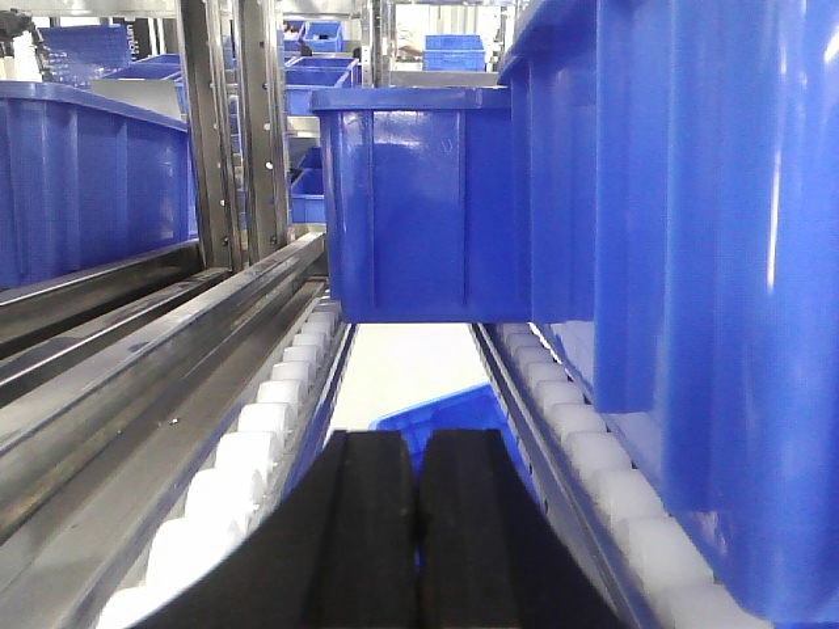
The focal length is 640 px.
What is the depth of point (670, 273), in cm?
19.3
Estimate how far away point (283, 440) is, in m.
0.35
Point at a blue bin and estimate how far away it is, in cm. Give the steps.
Position in the image: (429, 245)
Opposite edges: (420, 88), (422, 320)
Size in pixels = √((422 − 420)² + (320 − 88)²) = 232 px
Actual size ≈ 17.9 cm
Depth = focal length × actual size ÷ size in pixels = 640 × 17.9 ÷ 232 = 49.4 cm
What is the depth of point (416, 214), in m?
0.51
